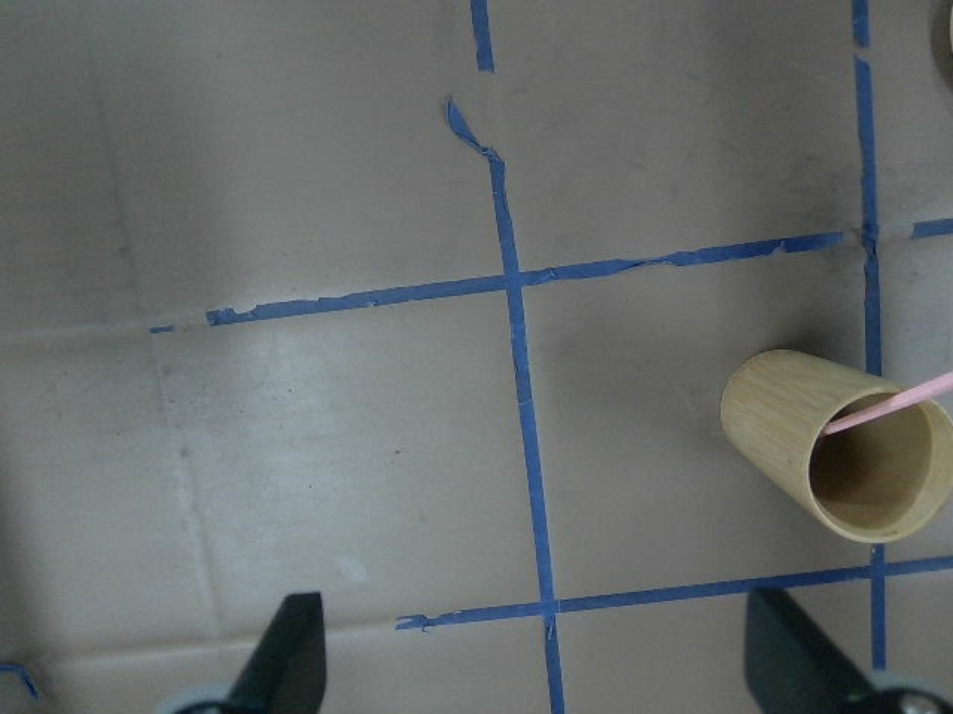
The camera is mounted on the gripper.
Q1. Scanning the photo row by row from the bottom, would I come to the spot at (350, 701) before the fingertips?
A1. yes

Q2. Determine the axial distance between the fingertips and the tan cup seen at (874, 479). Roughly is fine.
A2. 0.24 m

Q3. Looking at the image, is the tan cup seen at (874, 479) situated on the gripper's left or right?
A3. right

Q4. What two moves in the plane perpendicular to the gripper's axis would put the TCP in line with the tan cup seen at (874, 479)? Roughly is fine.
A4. right by 0.22 m; down by 0.04 m

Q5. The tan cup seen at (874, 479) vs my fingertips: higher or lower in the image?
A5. higher

